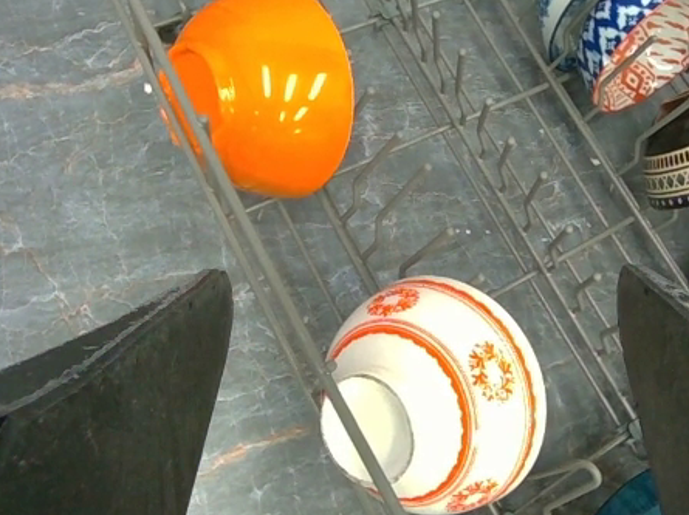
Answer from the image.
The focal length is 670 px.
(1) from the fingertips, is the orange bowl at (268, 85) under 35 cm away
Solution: Yes.
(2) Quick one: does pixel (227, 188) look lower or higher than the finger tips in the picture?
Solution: Higher.
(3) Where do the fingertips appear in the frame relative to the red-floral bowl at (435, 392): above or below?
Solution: Above.
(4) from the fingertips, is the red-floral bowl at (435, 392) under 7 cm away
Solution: No.
